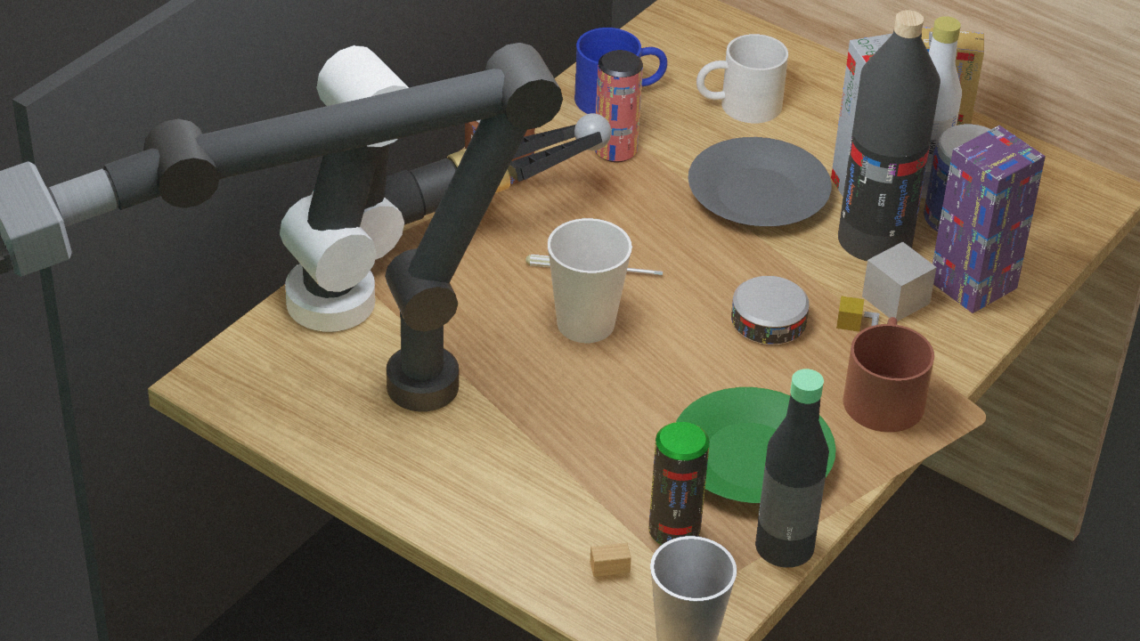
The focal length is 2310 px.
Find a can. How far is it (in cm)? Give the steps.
Position in the image: (620, 102)
Endpoints: (615, 161), (621, 50)
Size in pixels = √((621 − 615)² + (161 − 50)²) = 111 px
Actual size ≈ 13.9 cm
Depth = focal length × actual size / size in pixels = 2310 × 13.9 / 111 = 289.3 cm
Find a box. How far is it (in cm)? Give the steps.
Position in the image: (986, 217)
Endpoints: (965, 308), (1004, 128)
Size in pixels = √((1004 − 965)² + (308 − 128)²) = 184 px
Actual size ≈ 21.2 cm
Depth = focal length × actual size / size in pixels = 2310 × 21.2 / 184 = 266.2 cm
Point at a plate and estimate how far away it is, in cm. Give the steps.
Position in the image: (760, 181)
Endpoints: (688, 181), (830, 181)
Size in pixels = 830 − 688 = 142 px
Actual size ≈ 16.9 cm
Depth = focal length × actual size / size in pixels = 2310 × 16.9 / 142 = 274.9 cm
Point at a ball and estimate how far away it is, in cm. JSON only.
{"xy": [592, 127], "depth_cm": 264.8}
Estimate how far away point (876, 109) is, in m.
2.54
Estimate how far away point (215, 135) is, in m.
2.22
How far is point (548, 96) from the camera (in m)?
2.25
